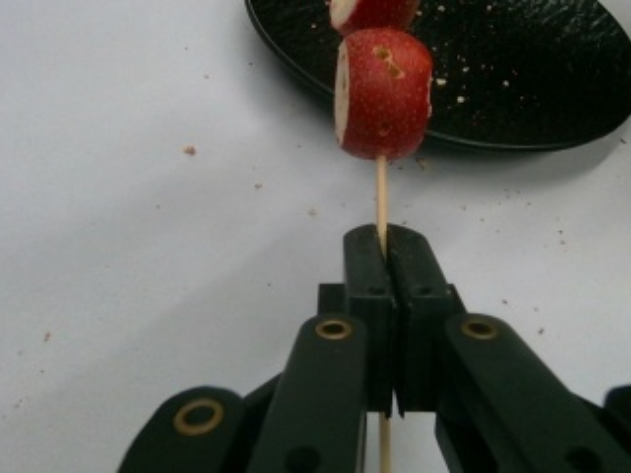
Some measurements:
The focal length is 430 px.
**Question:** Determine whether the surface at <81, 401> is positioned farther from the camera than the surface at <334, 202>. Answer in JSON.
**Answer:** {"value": false}

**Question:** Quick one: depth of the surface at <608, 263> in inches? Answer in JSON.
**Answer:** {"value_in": 6.5}

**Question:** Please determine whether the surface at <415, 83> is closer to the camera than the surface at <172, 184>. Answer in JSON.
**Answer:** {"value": true}

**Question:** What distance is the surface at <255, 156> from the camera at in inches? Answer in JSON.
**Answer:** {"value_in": 7.0}

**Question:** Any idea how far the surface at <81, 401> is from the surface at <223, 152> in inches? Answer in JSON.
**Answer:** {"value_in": 4.0}

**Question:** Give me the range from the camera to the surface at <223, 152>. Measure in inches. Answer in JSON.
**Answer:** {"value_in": 6.9}

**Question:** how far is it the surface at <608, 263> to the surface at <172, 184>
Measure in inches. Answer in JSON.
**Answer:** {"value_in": 6.9}

